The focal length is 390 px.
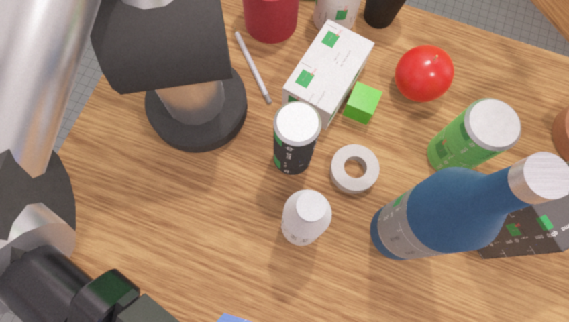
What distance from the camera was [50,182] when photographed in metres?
0.323

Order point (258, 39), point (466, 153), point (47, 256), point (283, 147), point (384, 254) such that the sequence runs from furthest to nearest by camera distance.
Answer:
point (258, 39), point (384, 254), point (466, 153), point (283, 147), point (47, 256)

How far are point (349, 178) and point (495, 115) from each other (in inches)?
7.48

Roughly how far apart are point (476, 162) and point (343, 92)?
188 mm

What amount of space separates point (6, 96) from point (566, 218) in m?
0.494

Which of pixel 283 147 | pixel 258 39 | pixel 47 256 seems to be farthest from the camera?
pixel 258 39

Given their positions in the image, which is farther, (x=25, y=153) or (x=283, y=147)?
(x=283, y=147)

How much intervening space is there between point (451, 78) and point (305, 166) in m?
0.235

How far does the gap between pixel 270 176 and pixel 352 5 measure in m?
0.267

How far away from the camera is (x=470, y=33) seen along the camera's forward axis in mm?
622

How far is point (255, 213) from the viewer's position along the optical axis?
52.9cm

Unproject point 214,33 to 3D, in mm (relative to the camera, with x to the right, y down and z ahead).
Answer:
(-64, -115, 353)

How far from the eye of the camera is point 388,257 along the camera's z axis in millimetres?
515

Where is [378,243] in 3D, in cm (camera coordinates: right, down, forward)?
(12.1, 10.6, 50.1)

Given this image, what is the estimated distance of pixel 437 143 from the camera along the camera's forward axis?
1.707ft

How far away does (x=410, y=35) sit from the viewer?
2.026ft

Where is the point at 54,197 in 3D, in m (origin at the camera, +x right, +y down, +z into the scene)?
(-0.192, 0.031, 0.326)

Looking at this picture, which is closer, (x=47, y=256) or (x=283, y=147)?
(x=47, y=256)

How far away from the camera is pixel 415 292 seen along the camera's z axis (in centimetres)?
50.5

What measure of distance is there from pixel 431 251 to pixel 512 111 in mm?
201

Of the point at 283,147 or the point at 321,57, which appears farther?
the point at 321,57

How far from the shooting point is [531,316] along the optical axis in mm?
501

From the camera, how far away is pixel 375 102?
0.540m
